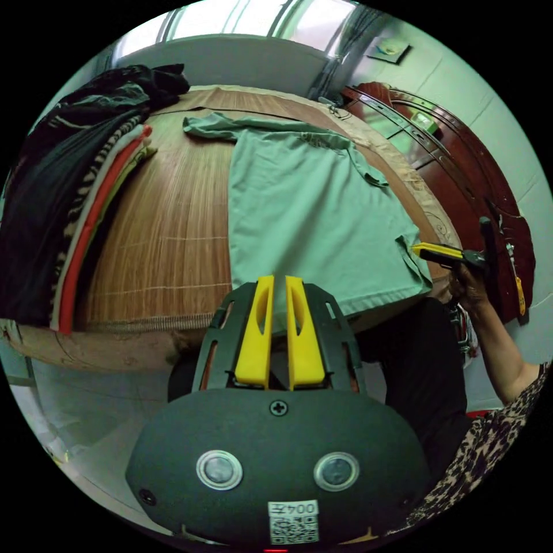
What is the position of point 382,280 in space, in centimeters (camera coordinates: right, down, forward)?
(20.2, 0.0, 28.3)

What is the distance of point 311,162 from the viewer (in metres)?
0.384

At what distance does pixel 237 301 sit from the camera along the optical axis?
3.79 inches

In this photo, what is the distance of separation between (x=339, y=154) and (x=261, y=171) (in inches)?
14.89

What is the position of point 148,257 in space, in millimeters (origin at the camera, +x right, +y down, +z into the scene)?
(-179, -32, 178)

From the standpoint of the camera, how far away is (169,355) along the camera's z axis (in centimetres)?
18.1

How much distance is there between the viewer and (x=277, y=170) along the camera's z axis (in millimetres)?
324

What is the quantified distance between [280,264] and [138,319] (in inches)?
7.88

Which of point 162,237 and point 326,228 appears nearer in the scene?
point 162,237

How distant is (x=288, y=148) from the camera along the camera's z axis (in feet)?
1.262

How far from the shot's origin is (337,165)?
1.388ft

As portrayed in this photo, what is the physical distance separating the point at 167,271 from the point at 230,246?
0.090 metres

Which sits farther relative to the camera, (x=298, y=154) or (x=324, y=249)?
(x=298, y=154)

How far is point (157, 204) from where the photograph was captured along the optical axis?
0.209 meters

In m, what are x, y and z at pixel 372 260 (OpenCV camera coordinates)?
(0.186, -0.041, 0.297)

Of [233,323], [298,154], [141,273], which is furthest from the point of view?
[298,154]

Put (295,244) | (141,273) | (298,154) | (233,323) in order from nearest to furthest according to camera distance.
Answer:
(233,323), (141,273), (295,244), (298,154)

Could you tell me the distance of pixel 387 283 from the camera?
285 millimetres

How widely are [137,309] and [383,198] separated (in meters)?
0.683

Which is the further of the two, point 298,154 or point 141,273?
point 298,154

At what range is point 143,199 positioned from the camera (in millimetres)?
206

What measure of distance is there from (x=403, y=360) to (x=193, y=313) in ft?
1.603
